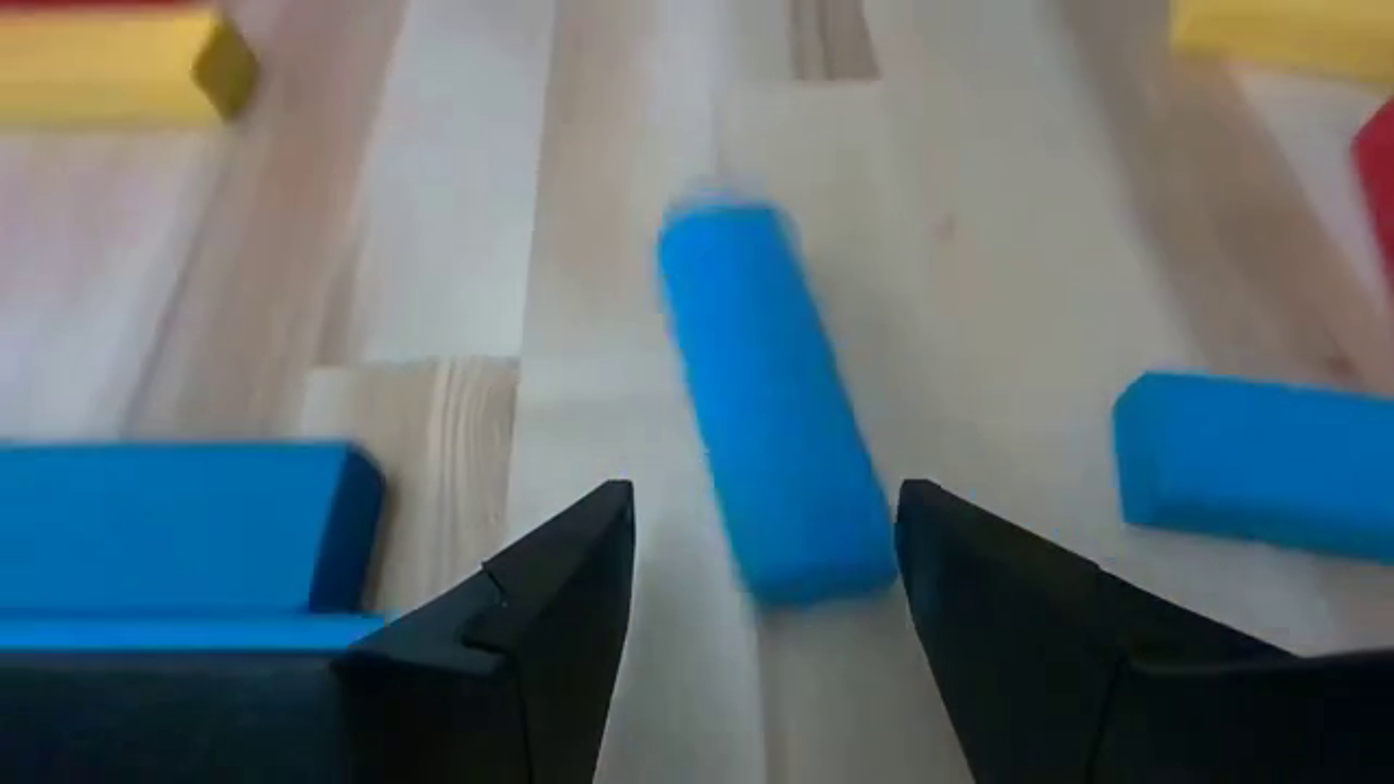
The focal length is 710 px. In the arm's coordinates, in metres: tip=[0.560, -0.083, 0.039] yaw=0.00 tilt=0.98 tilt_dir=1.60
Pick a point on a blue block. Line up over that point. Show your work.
Blue block: at (772, 462)
Spot straight below the gripper: (768, 526)
Gap right in the picture ≈ 0.001 m
Gap up in the picture ≈ 0.010 m
Picture right, in the arm's axes = (cos(yaw), sin(yaw)) = (cos(0.00), sin(0.00)) = (1.000, 0.000)
Picture up, in the arm's axes = (-sin(yaw), cos(yaw)) = (0.000, 1.000)
Move = gap right × picture right + gap up × picture up = 0.001 × (1.000, 0.000) + 0.010 × (0.000, 1.000) = (0.001, 0.010) m
New position = tip + move = (0.560, -0.083) + (0.001, 0.010) = (0.561, -0.073) m
Length of the move = √(0.001² + 0.010²) = 0.010 m
Lined up before the move (within 0.02 m)? 0.010 < 0.02, so yes
